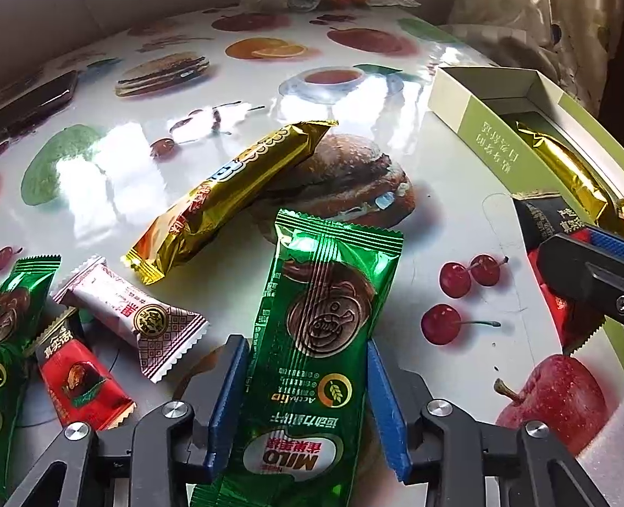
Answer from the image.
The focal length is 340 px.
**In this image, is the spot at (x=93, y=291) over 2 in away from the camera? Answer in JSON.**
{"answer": true}

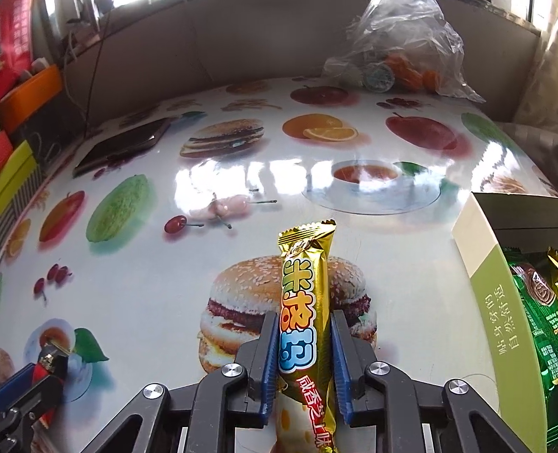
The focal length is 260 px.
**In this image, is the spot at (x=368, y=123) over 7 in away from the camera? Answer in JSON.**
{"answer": true}

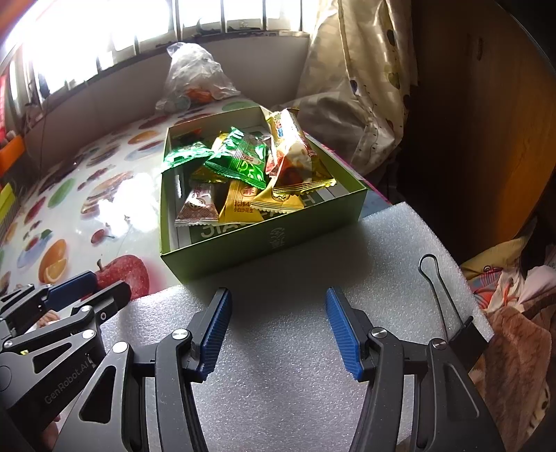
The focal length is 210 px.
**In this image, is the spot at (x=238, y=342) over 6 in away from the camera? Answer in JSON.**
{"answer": false}

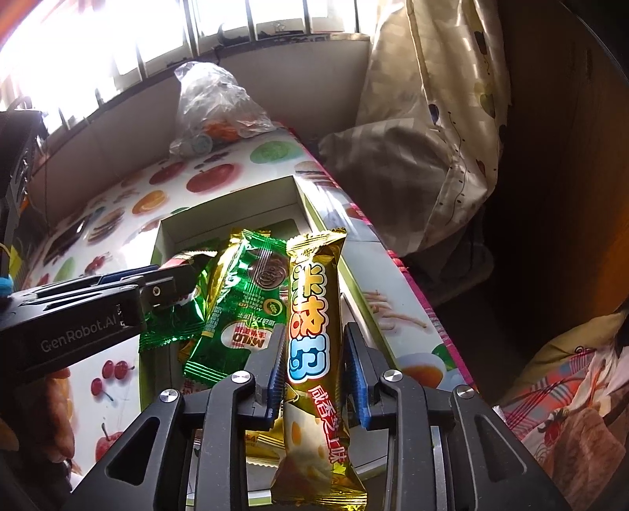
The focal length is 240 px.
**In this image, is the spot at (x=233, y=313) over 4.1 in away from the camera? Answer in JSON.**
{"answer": true}

